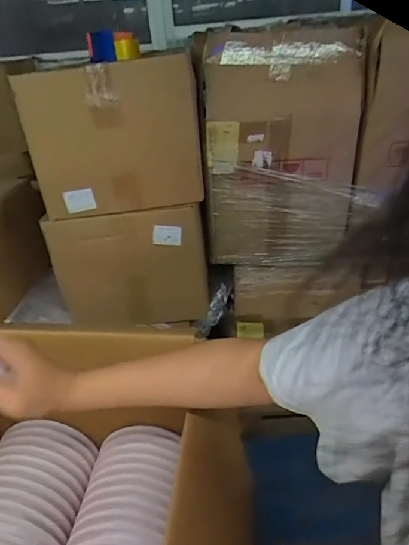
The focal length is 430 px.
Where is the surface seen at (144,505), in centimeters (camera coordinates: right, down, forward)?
(-9.1, 35.3, 64.6)

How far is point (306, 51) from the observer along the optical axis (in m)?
0.91

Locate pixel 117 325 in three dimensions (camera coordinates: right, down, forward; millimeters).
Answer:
(-231, 142, 1137)

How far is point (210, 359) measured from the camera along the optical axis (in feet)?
1.64

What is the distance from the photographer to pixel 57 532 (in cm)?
67.4

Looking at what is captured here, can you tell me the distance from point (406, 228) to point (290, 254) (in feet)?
0.97

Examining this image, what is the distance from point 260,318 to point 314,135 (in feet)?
1.68

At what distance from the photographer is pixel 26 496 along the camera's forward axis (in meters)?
0.68

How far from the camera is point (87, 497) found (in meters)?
0.68

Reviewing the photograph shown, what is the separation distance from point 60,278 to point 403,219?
86.5cm

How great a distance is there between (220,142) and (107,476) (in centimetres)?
71.9

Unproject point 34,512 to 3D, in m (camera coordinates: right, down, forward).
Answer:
(-0.265, 0.375, 0.668)

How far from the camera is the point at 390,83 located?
82.5cm

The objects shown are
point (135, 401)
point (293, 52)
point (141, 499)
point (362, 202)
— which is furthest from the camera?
point (362, 202)

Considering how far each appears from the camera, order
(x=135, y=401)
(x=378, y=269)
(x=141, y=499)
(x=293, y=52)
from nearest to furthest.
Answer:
(x=135, y=401), (x=141, y=499), (x=293, y=52), (x=378, y=269)

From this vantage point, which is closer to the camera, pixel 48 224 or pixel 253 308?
pixel 48 224

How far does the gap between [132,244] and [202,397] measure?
58.0cm

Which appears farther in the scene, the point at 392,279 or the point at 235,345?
the point at 392,279

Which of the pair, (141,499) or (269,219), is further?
(269,219)

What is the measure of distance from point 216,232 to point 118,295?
301 mm

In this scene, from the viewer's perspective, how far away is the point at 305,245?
3.568ft

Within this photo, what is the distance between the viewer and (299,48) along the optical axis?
88.4cm

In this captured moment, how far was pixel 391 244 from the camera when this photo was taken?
43.22 inches
